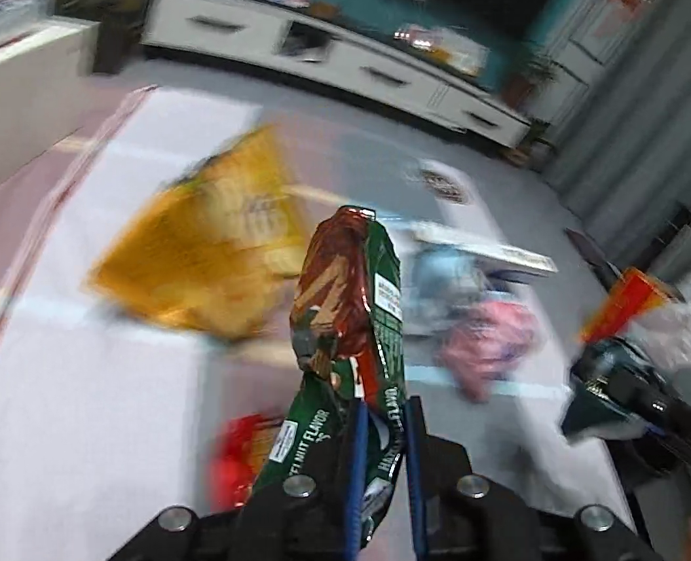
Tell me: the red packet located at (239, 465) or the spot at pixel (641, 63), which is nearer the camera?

The red packet located at (239, 465) is closer to the camera.

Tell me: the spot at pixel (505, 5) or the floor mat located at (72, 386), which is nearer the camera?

The floor mat located at (72, 386) is closer to the camera.

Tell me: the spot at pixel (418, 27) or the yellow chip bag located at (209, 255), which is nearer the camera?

The yellow chip bag located at (209, 255) is closer to the camera.

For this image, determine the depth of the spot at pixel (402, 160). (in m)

About 0.594 m.

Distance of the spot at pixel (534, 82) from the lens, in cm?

205.5 cm, roughly.

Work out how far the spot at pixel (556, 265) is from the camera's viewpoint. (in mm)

I'd say 1646 mm.

